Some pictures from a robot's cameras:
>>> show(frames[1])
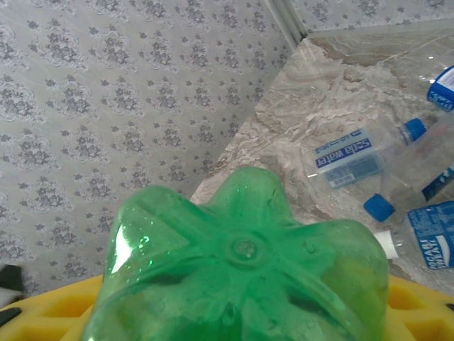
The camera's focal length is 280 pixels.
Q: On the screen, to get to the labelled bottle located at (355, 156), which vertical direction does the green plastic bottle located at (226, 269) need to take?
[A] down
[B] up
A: [B] up
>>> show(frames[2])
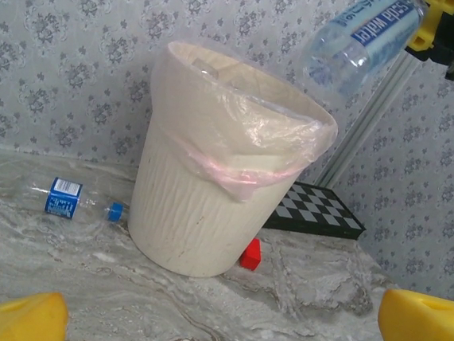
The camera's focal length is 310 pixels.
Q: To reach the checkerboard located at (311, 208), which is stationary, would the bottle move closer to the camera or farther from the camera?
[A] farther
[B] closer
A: [A] farther
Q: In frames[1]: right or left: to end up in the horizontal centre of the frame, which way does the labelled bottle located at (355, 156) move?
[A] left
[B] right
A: [A] left
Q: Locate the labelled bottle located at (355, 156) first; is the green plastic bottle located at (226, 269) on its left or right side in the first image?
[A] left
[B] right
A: [A] left
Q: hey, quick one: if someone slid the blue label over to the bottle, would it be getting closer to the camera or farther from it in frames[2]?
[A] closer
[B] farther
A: [A] closer
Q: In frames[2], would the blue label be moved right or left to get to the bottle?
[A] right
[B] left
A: [A] right
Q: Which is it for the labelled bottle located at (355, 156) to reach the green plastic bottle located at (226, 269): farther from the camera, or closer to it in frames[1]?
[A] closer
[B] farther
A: [A] closer
